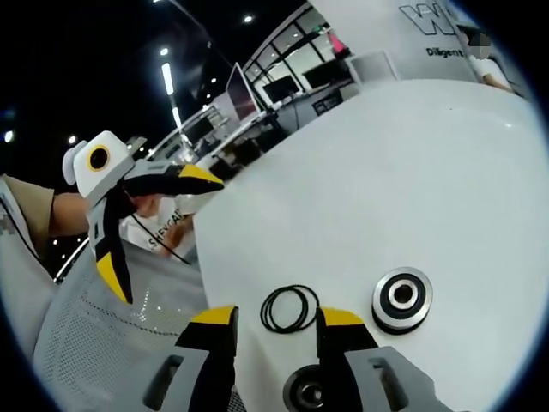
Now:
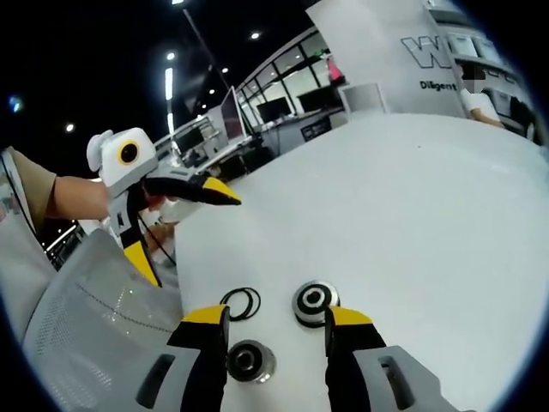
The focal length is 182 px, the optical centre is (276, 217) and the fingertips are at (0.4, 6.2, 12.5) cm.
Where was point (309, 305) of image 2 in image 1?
[397, 304]
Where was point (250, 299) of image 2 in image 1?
[303, 301]
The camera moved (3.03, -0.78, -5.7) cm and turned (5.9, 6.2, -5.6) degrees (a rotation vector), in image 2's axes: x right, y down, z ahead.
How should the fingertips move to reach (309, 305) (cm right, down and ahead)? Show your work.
Match in image 1: (397, 304)
Lens distortion: too large to triangulate
Estimated depth ≈ 14.0 cm
Right of the camera ≈ 2.7 cm
Down from the camera ≈ 7.4 cm
Offset = (right, down, depth) - fingertips = (2.7, 7.4, 14.0) - (0.4, 6.2, 12.5) = (2.3, 1.2, 1.5) cm
Would closing now pinch that exact spot? maybe
